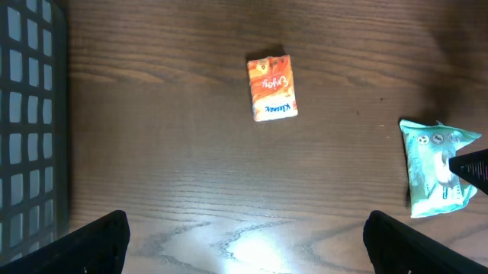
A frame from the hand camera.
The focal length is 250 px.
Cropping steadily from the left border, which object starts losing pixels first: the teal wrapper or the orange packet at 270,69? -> The orange packet.
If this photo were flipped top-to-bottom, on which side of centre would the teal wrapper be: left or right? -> Right.
